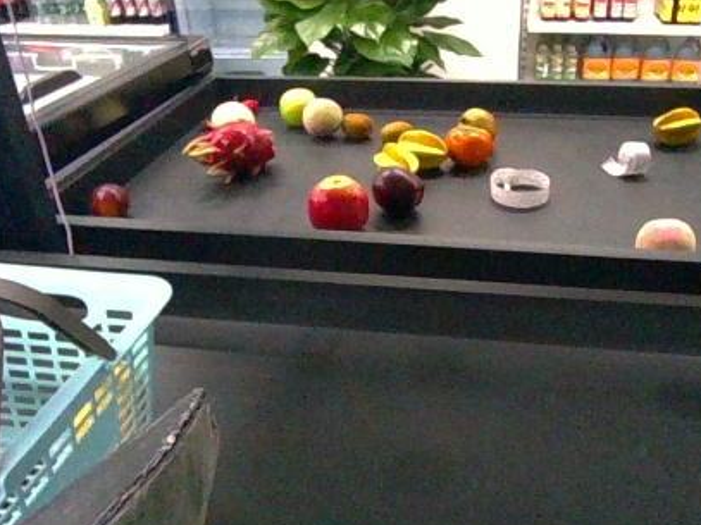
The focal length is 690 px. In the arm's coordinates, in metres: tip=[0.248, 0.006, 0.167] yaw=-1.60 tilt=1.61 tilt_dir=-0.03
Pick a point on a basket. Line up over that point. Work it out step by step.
Basket: at (47, 441)
Spot straight below the gripper: below the image
Gap right in the image ≈ -0.252 m
Gap up in the image ≈ 0.246 m
Image right, in the arm's axes = (cos(yaw), sin(yaw)) = (cos(-1.60), sin(-1.60)) = (-0.029, -1.000)
Image up, in the arm's axes = (-sin(yaw), cos(yaw)) = (1.000, -0.029)
Move = gap right × image right + gap up × image up = -0.252 × (-0.029, -1.000) + 0.246 × (1.000, -0.029) = (0.253, 0.245) m
New position = tip + move = (0.248, 0.006) + (0.253, 0.245) = (0.501, 0.251) m
Length of the move = √(0.253² + 0.245²) = 0.352 m
Already lined up (within 0.02 m)? 0.352 ≥ 0.02, so no
